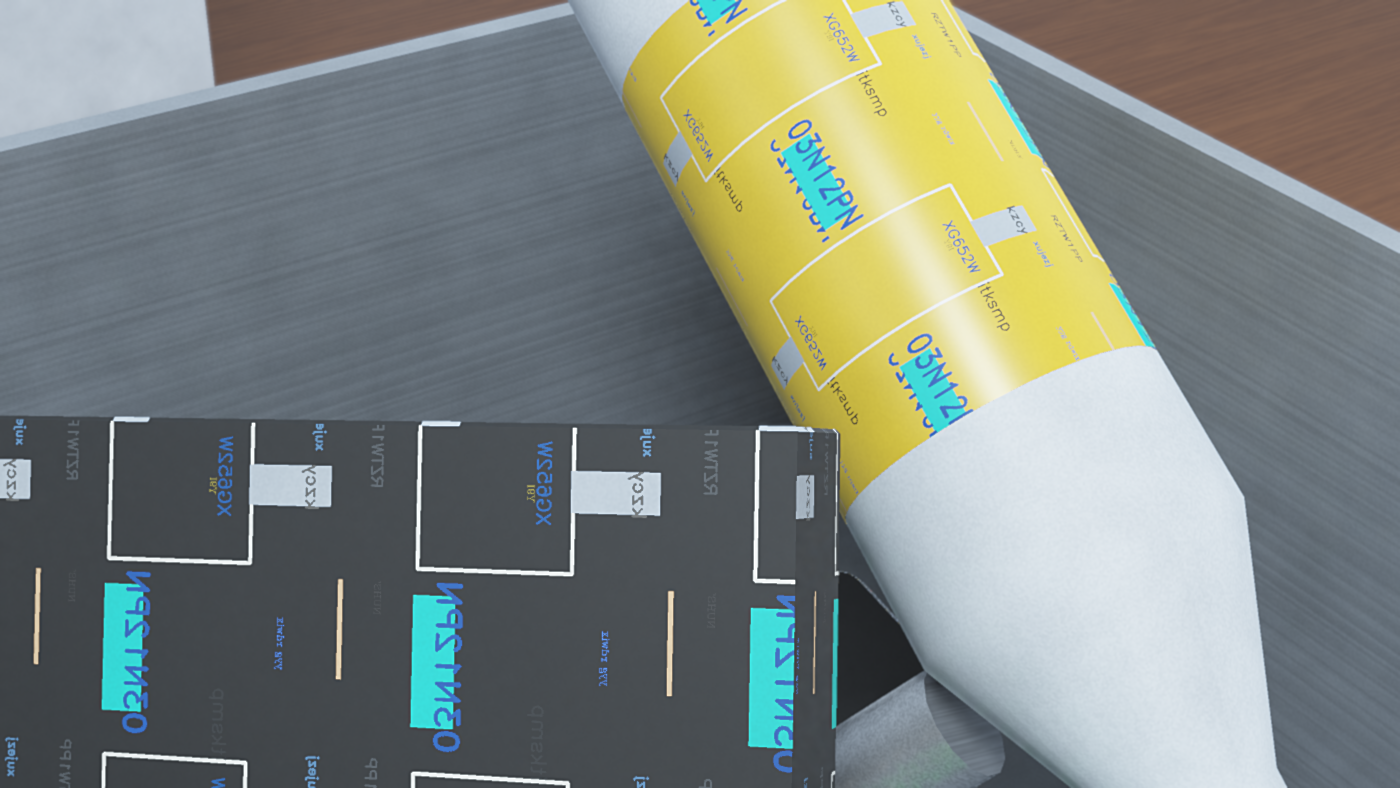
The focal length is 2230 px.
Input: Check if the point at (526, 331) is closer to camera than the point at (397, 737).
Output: no
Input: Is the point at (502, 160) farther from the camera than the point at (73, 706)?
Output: yes
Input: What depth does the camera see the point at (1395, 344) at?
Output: approximately 50.9 centimetres
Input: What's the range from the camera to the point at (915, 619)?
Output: approximately 45.9 centimetres
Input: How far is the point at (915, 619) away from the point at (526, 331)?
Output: approximately 22.8 centimetres
